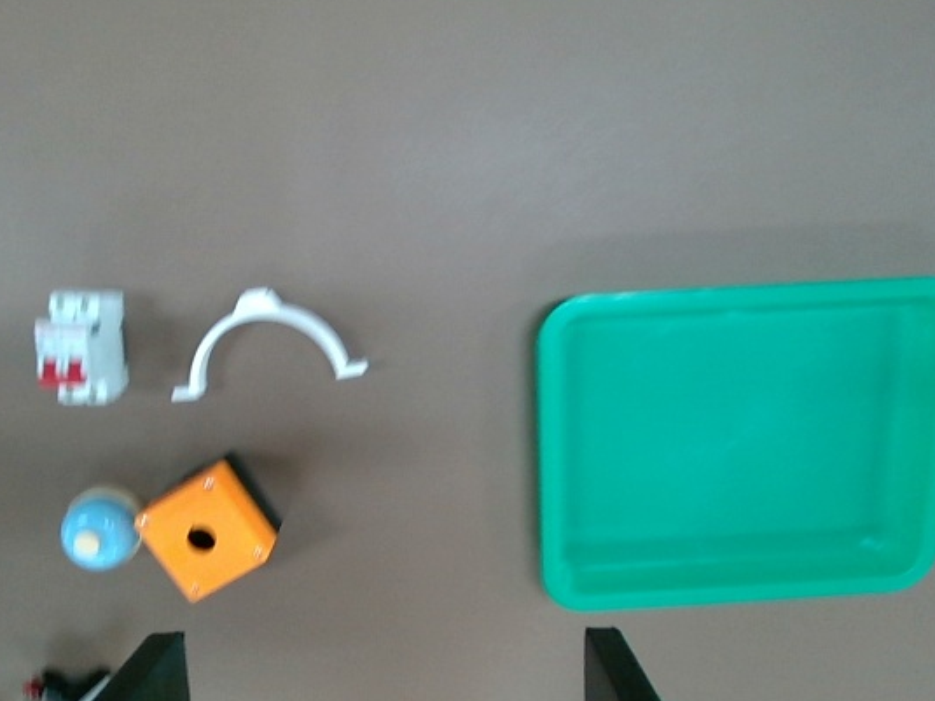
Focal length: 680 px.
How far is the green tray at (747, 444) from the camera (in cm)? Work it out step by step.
True size ≈ 26.1 cm
Edge pixels: (748, 288), (763, 598)
Size in the image = √((763 − 748)² + (598 − 288)²) = 310 px
Depth = focal length × true size / size in the image = 680 × 26.1 / 310 = 57.3 cm
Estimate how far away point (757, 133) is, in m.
0.50
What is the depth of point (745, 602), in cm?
59.7
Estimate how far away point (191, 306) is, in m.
0.53
